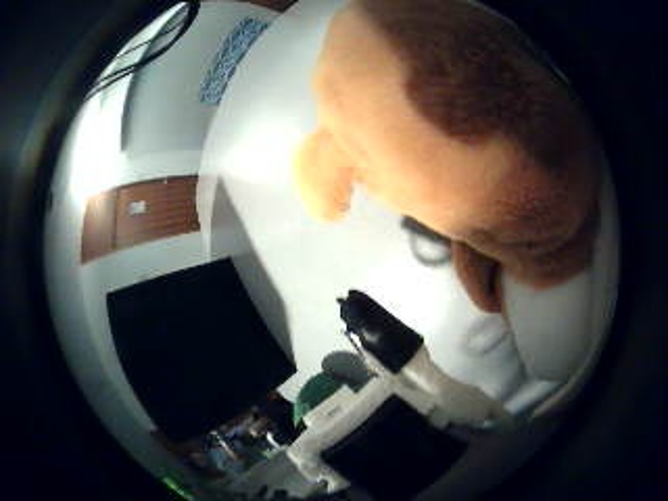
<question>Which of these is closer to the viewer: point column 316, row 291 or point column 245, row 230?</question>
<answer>Point column 316, row 291</answer>
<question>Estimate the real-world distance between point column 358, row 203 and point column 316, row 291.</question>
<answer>94 mm</answer>
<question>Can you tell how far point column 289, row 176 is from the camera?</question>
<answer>143 mm</answer>
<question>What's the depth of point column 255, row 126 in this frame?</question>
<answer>163 mm</answer>
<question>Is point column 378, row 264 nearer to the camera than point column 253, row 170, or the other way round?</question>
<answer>Point column 378, row 264</answer>
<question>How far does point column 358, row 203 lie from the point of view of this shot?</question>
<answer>107 mm</answer>
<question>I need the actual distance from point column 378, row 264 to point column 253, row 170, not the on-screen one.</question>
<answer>189 mm</answer>
